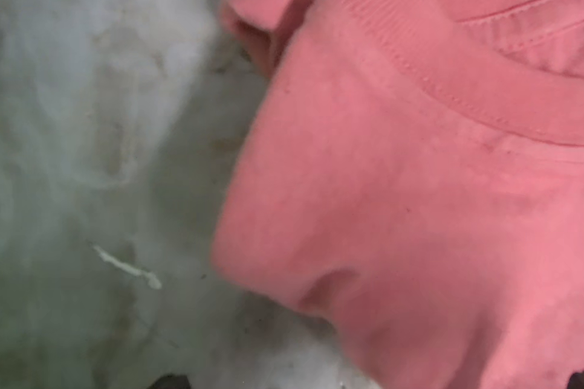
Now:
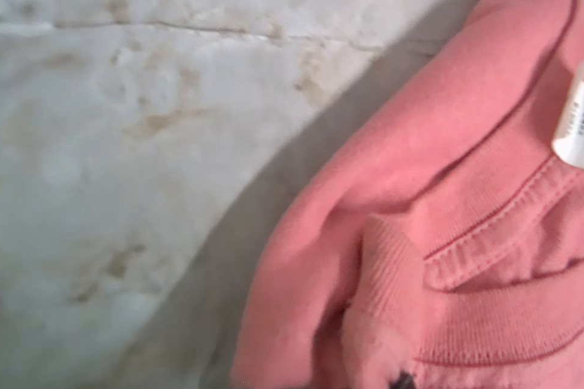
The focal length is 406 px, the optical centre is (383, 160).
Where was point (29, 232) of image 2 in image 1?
[185, 9]
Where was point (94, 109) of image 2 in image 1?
out of view
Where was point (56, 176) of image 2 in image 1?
out of view
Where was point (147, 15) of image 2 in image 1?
out of view
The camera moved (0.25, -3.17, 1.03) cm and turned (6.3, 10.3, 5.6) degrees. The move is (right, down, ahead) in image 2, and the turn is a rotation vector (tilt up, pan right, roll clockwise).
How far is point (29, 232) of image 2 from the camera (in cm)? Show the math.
In image 1: (185, 9)
Lens distortion: small, but non-square pixels can throw off triangulation
Estimated depth ≈ 8.0 cm
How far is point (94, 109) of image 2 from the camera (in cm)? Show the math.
In image 1: out of view, so can't triangulate
Estimated depth ≈ 8.7 cm
